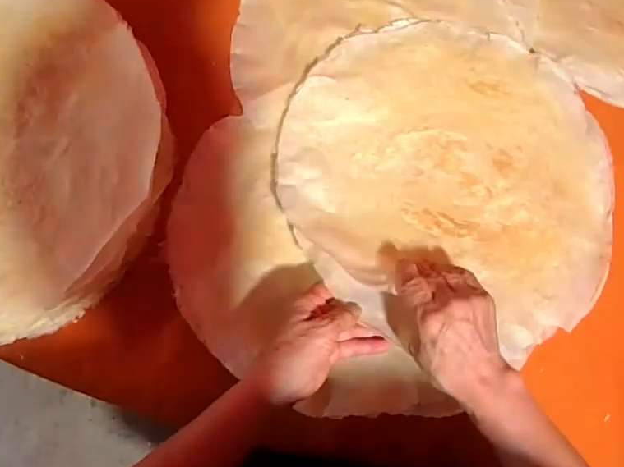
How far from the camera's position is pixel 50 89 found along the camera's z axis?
1.493ft

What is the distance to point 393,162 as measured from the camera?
0.506 m

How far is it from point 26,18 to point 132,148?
0.222 meters

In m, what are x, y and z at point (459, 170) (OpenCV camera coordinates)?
(0.157, -0.064, 0.516)

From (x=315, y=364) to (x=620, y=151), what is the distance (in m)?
0.461

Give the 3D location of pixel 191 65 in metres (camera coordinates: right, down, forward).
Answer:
(-0.130, -0.181, 0.516)

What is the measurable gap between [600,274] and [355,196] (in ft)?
0.964

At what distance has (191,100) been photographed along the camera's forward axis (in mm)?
499

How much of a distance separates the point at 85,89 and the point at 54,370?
28.5cm

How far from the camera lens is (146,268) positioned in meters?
0.455

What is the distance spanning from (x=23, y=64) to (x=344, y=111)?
35.2 cm

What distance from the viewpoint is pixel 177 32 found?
0.529 metres

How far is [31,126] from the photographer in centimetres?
44.9

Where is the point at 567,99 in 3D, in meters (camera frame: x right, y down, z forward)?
(0.314, -0.154, 0.543)

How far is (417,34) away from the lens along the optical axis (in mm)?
542

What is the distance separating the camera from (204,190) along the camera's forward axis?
0.476 m

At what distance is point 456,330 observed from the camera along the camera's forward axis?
368 mm
